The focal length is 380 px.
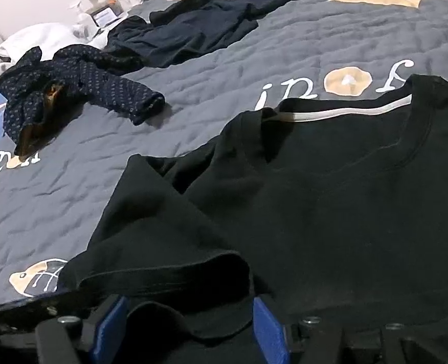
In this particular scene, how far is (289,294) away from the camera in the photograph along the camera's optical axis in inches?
9.18

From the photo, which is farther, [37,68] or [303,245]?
[37,68]

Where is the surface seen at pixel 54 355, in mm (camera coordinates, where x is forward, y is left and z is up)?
(69, 35, -36)

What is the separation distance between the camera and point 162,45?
697 millimetres

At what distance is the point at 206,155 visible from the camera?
362 millimetres

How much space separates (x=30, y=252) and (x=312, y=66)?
0.412m

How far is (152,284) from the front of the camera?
0.202 m

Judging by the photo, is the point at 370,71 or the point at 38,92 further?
the point at 38,92

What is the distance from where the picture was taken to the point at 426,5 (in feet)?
1.762

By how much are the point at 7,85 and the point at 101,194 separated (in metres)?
0.445

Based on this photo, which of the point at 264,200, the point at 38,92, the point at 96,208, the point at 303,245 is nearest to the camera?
the point at 303,245

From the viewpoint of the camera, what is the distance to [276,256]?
0.261m

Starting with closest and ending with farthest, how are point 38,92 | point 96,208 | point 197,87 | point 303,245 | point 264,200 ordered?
1. point 303,245
2. point 264,200
3. point 96,208
4. point 197,87
5. point 38,92

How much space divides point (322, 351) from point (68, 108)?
2.243 feet

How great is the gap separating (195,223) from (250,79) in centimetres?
31.1

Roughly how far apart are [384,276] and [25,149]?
60.7 cm

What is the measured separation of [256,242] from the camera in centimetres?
27.6

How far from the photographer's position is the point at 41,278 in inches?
13.42

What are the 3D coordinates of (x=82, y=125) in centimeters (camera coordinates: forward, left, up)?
(60.8, 23.6, 9.9)

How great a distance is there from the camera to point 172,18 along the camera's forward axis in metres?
0.840

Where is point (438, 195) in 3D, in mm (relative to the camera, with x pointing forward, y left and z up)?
(245, -155, -6)

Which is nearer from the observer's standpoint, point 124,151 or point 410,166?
point 410,166

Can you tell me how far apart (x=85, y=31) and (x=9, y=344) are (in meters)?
1.342
